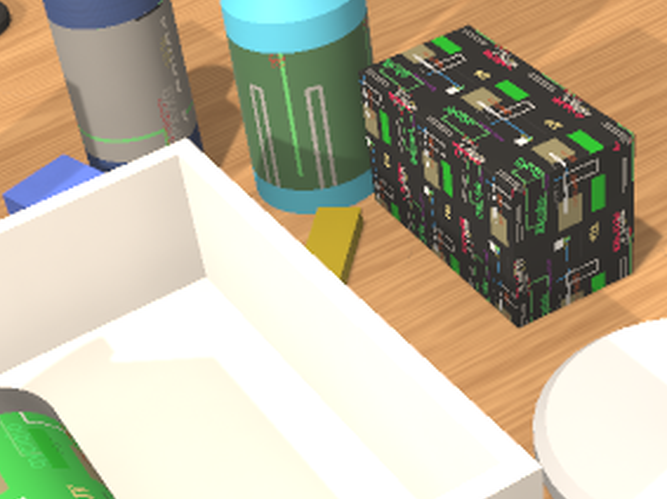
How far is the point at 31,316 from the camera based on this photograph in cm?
63.9

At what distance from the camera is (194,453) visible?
59.0 centimetres

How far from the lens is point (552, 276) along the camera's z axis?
2.046 feet

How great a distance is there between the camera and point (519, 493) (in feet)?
1.53

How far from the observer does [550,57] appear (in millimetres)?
806

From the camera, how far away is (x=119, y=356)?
645 mm

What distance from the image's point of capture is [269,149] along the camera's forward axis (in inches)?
27.62

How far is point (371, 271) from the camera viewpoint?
676mm

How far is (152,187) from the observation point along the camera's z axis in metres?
0.64
